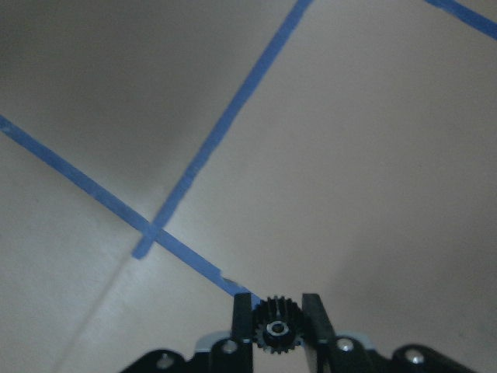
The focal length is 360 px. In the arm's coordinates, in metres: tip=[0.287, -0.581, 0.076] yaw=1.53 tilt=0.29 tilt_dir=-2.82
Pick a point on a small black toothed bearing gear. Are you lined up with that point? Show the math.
Small black toothed bearing gear: at (278, 318)
Where the gripper would land: (276, 316)
Error right in the picture ≈ 0.001 m
Error up in the picture ≈ 0.002 m
Picture right, in the arm's axes = (cos(yaw), sin(yaw)) = (cos(1.53), sin(1.53)) = (0.041, 0.999)
Picture up, in the arm's axes = (-sin(yaw), cos(yaw)) = (-0.999, 0.041)
Move = error right × picture right + error up × picture up = 0.001 × (0.041, 0.999) + 0.002 × (-0.999, 0.041) = (-0.002, 0.001) m
Target = tip + move = (0.287, -0.581) + (-0.002, 0.001) = (0.285, -0.580) m
Length of the move = √((-0.002)² + 0.001²) = 0.002 m
Lined up (within 0.02 m)? 0.002 < 0.02, so yes
